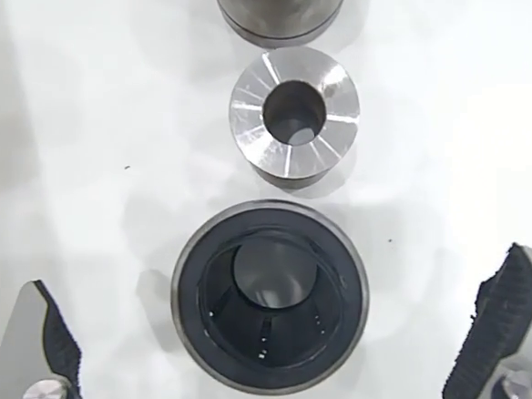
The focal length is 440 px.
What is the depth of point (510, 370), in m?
0.081
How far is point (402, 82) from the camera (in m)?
0.170
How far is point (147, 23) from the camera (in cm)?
17.1
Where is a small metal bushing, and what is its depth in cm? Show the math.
Location: (292, 104)
Endpoints: (247, 160), (341, 66)
Size in the image = √((341 - 247)² + (160 - 66)²) = 133 px
Real size ≈ 3.7 cm
Distance from the camera = focal length · real size / size in the image = 440 · 3.7 / 133 = 12.2 cm
